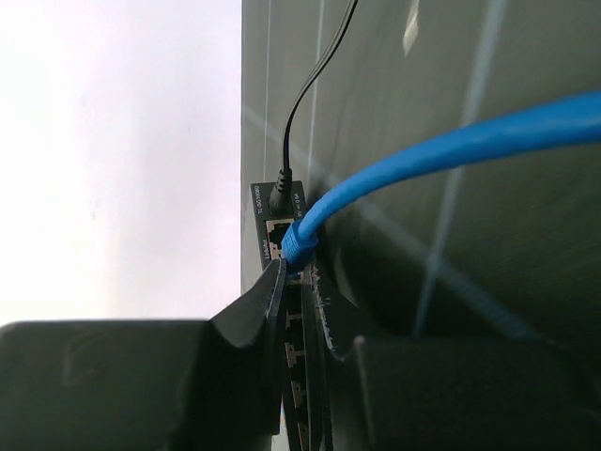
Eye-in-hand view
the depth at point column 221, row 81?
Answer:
About 40.5 cm.
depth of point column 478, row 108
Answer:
7.9 cm or so.
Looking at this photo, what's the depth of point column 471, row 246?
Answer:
I'd estimate 8.4 cm.
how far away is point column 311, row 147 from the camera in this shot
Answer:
It's 18.3 cm away.
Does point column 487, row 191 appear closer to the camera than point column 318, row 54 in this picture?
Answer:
Yes
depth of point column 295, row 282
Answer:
I'd estimate 14.5 cm.
